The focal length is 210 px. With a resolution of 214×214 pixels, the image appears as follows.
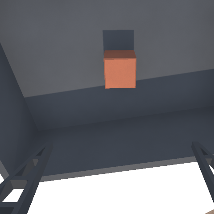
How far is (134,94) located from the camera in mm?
264

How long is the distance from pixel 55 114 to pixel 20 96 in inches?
1.90

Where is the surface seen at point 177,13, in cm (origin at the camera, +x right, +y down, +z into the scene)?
(7.4, -9.8, 21.5)

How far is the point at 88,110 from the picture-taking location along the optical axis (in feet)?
0.911

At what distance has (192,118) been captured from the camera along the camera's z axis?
9.98 inches

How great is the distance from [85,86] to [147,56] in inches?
3.26

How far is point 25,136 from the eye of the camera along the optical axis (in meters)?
0.261

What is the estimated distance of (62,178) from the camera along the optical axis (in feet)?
0.720

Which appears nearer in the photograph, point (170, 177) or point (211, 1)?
point (211, 1)

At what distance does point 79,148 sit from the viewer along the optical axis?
0.806 ft

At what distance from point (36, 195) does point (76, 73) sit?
24.1cm

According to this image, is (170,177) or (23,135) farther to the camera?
(170,177)

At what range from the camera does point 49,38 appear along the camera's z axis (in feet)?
0.766

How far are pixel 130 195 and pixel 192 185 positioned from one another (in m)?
0.109

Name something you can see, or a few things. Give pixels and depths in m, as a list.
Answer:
- bin (119, 126): 0.268 m
- block (120, 69): 0.213 m

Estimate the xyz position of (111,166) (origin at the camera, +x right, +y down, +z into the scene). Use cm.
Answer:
(0.5, 6.0, 21.1)

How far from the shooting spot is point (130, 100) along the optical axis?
0.879 feet

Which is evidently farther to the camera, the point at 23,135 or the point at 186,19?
the point at 23,135
